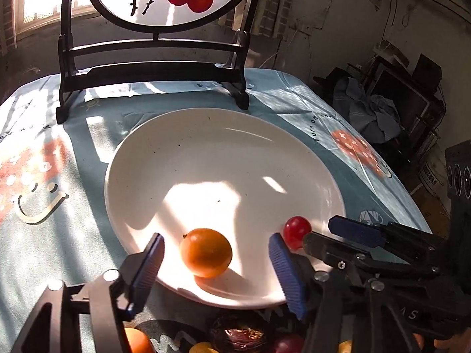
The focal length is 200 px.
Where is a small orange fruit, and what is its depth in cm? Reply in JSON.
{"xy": [205, 251], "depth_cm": 12.5}
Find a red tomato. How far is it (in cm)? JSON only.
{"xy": [298, 226], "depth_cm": 17.4}
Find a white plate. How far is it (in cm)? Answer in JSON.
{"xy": [229, 172], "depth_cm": 24.1}
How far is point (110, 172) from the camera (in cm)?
17.0
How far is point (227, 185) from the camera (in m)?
0.227
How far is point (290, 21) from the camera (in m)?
0.801
